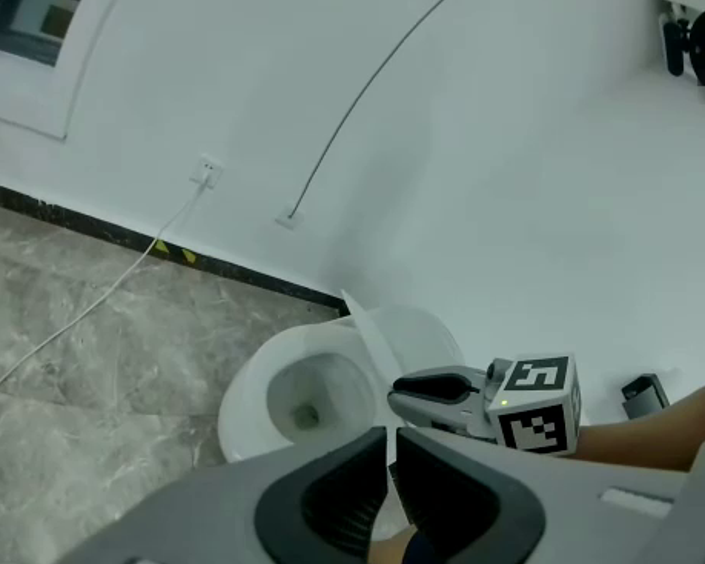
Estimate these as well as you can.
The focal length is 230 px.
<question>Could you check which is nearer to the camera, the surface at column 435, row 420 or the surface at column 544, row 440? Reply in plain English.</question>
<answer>The surface at column 544, row 440 is the nearer one.</answer>
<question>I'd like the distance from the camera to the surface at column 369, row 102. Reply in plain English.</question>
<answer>I'd estimate 70 centimetres.</answer>
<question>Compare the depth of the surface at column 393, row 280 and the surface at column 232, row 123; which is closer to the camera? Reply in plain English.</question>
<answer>The surface at column 232, row 123.</answer>
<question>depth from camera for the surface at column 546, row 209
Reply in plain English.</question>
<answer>76 centimetres, roughly.</answer>
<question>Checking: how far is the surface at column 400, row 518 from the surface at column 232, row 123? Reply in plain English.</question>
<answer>Approximately 165 centimetres.</answer>
